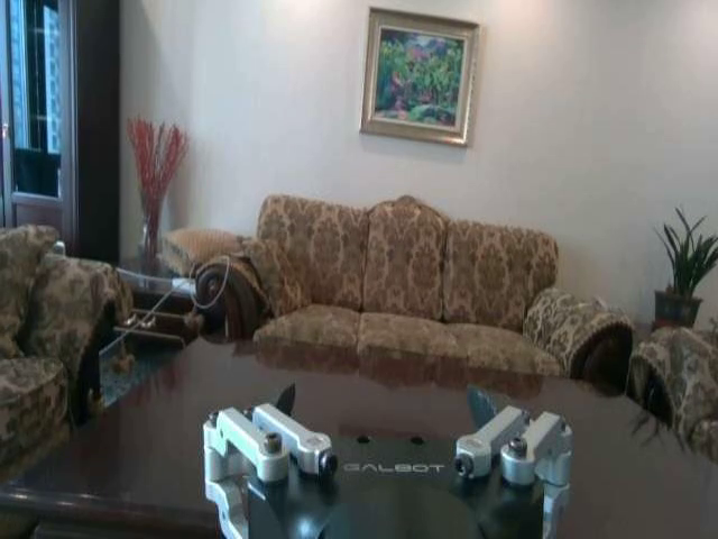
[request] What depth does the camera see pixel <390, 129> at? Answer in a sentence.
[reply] The range from the camera to pixel <390, 129> is 9.0 feet.
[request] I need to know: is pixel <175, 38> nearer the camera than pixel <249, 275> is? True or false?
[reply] false
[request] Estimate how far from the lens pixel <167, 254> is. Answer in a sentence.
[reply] The estimated depth of pixel <167, 254> from the camera is 8.0 feet.
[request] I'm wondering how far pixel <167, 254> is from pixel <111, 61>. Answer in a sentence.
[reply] The segment joining pixel <111, 61> and pixel <167, 254> has a length of 3.8 feet.
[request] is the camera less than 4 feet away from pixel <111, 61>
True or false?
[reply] false
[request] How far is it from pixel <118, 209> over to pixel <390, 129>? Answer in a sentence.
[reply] Pixel <118, 209> and pixel <390, 129> are 7.0 feet apart.
